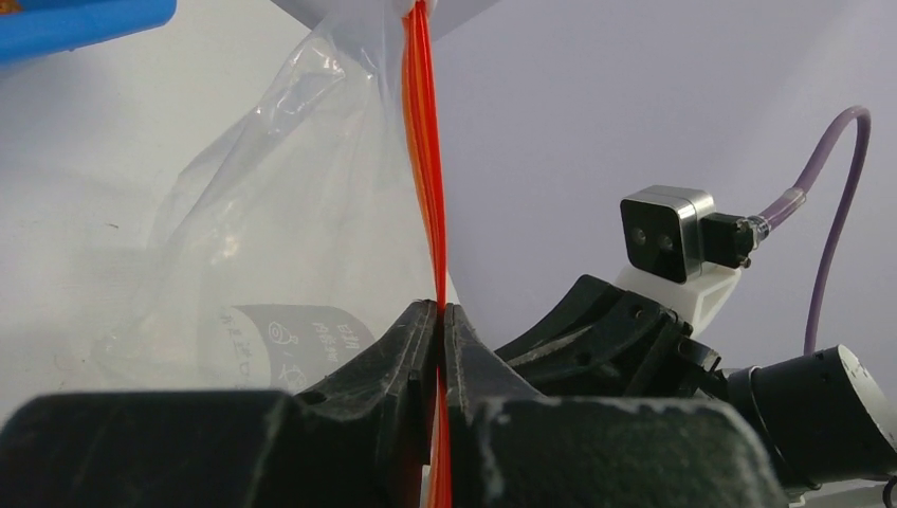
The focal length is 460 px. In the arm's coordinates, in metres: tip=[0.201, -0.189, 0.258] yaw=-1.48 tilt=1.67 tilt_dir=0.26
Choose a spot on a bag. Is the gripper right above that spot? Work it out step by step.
Bag: pixel (294, 269)
Spot straight below the gripper: (22, 484)
Offset right in the picture: about 0.089 m
Offset up in the picture: about 0.255 m
Picture right, in the arm's axes = (cos(yaw), sin(yaw)) = (cos(-1.48), sin(-1.48)) = (0.091, -0.996)
Picture up, in the arm's axes = (-sin(yaw), cos(yaw)) = (0.996, 0.091)
Move = offset right * picture right + offset up * picture up = 0.089 * (0.091, -0.996) + 0.255 * (0.996, 0.091) = (0.262, -0.065) m
New position = tip + move = (0.201, -0.189) + (0.262, -0.065) = (0.463, -0.254) m
Length of the move = sqrt(0.262^2 + (-0.065)^2) = 0.270 m
Lined up (within 0.02 m)? 0.270 >= 0.02, so no
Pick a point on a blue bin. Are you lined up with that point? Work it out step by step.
Blue bin: pixel (60, 25)
Spot straight below the gripper: (22, 484)
Offset right in the picture: about -0.143 m (as if seen from straight overhead; perspective puts the point's pixel right of the landing spot)
Offset up in the picture: about 0.129 m
Picture right, in the arm's axes = (cos(yaw), sin(yaw)) = (cos(-1.48), sin(-1.48)) = (0.091, -0.996)
Picture up, in the arm's axes = (-sin(yaw), cos(yaw)) = (0.996, 0.091)
Move = offset right * picture right + offset up * picture up = -0.143 * (0.091, -0.996) + 0.129 * (0.996, 0.091) = (0.115, 0.154) m
New position = tip + move = (0.201, -0.189) + (0.115, 0.154) = (0.316, -0.035) m
Length of the move = sqrt(0.115^2 + 0.154^2) = 0.192 m
Lined up (within 0.02 m)? 0.192 >= 0.02, so no
